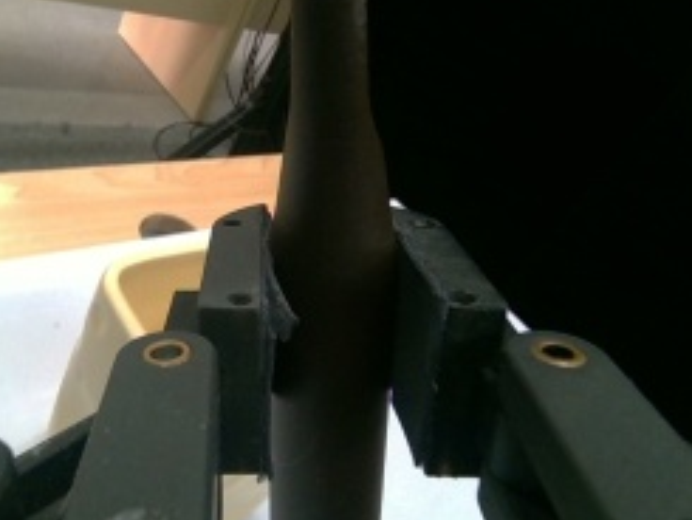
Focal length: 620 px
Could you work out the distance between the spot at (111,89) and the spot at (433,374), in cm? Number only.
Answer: 201.4
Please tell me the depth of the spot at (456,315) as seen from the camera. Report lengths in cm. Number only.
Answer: 8.0
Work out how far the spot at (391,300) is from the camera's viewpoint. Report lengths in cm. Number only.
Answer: 9.6
